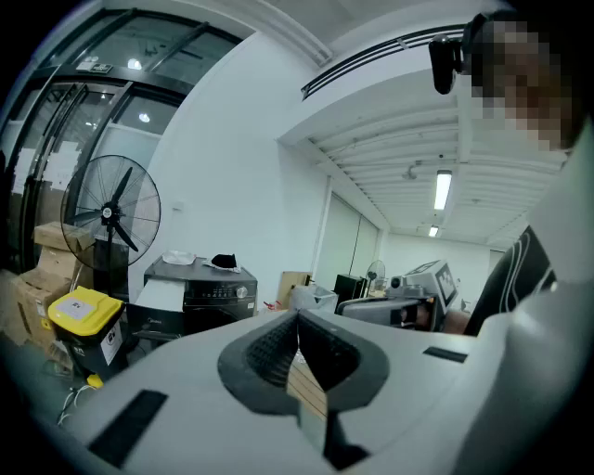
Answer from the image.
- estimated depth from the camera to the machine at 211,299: 0.62 m
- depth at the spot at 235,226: 1.41 m
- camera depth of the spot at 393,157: 1.63 m
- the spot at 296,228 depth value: 1.96 m
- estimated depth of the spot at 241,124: 1.28 m
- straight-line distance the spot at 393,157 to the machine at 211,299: 2.57 m
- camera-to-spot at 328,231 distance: 2.64 m
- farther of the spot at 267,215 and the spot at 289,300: the spot at 289,300
